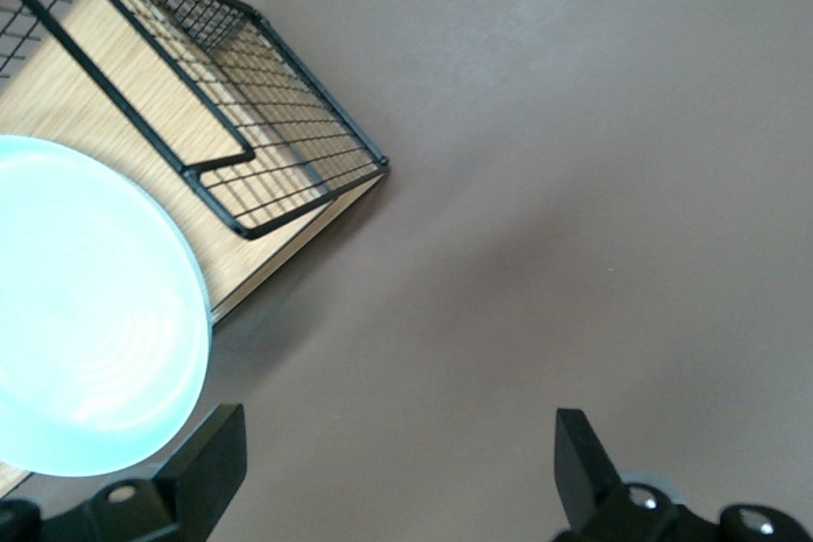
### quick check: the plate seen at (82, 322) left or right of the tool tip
left

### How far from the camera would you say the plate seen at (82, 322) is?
285 mm

